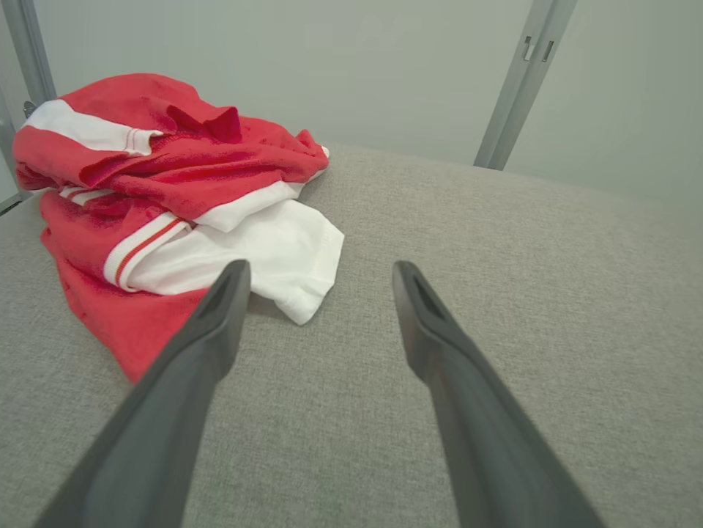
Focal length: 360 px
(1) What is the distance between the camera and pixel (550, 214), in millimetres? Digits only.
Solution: 354
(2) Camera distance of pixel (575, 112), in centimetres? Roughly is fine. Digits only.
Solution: 68
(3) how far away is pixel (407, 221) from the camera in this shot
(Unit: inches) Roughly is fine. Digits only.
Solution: 12
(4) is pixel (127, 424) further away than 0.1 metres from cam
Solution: nope
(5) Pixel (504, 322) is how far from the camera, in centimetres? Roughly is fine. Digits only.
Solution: 24
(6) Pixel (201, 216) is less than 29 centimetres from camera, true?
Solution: yep
